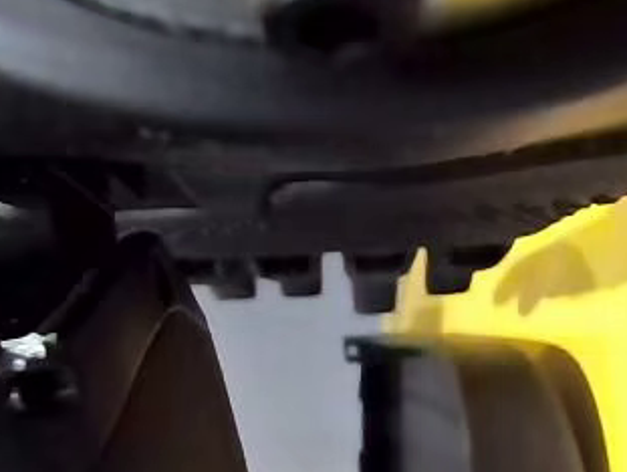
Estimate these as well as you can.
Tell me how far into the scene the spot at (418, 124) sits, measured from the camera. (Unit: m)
Its depth is about 0.060 meters.
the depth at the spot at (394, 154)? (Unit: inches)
I'd estimate 2.5 inches.
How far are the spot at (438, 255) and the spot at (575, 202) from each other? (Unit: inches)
Roughly 1.0 inches.
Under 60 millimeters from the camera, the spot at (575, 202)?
No
